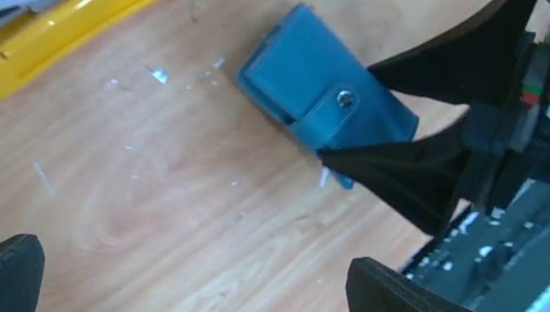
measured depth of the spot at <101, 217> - 320 mm
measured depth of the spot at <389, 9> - 430 mm
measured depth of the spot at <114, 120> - 322 mm
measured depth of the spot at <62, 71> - 304 mm
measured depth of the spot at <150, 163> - 335 mm
